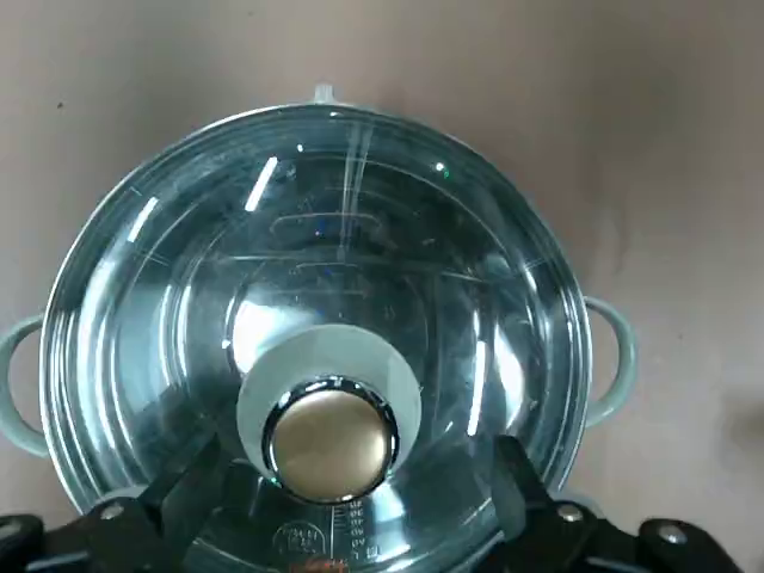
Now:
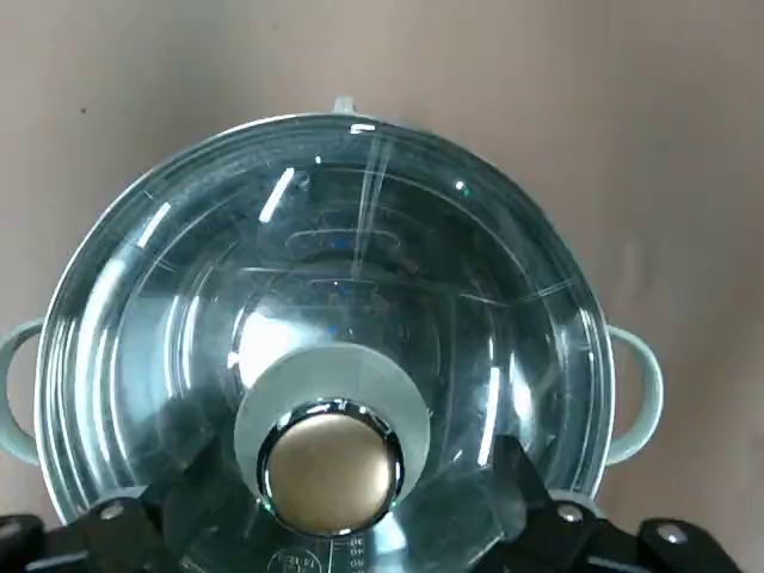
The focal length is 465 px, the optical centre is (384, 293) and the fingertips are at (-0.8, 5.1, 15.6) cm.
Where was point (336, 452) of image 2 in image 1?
[335, 426]
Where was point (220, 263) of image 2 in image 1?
[209, 253]
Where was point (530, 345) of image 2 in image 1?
[513, 319]
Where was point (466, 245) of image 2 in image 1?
[448, 225]
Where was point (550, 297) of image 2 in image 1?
[530, 273]
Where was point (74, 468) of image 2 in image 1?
[82, 457]
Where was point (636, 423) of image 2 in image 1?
[614, 385]
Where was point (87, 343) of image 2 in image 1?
[86, 337]
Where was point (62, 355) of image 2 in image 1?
[63, 349]
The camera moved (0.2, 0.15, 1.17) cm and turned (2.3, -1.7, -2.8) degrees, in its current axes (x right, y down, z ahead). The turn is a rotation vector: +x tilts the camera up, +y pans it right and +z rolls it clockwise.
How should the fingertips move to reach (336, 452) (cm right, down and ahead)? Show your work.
In image 1: (335, 426)
Lens distortion: small
With the camera's turn undone = (335, 426) rotated by (-2.3, 1.7, 2.8) degrees = (341, 444)
Disparity in y = 444 - 452 = -8 px, too small to triangulate
Depth by eye ≈ 13.0 cm
Right of the camera = (x - centre x) × depth / focal length = (336 - 384) × 13.0 / 465 = -1.3 cm
Down from the camera = (y - centre y) × depth / focal length = (452 - 293) × 13.0 / 465 = 4.4 cm
Offset = (right, down, depth) - fingertips = (-1.3, 4.4, 13.0) - (-0.8, 5.1, 15.6) = (-0.5, -0.7, -2.6) cm
Would closing now pinch that exact spot? maybe
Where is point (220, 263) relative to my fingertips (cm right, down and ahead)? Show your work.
In image 1: (209, 253)
Lens distortion: small, but the shift is too small to rely on once the turn is undone
Depth by eye ≈ 20.6 cm
Right of the camera = (x - centre x) × depth / focal length = (220 - 384) × 20.6 / 465 = -7.3 cm
Down from the camera = (y - centre y) × depth / focal length = (263 - 293) × 20.6 / 465 = -1.3 cm
Offset = (right, down, depth) - fingertips = (-7.3, -1.3, 20.6) - (-0.8, 5.1, 15.6) = (-6.5, -6.4, 5.0) cm
Would closing now pinch that exact spot? no
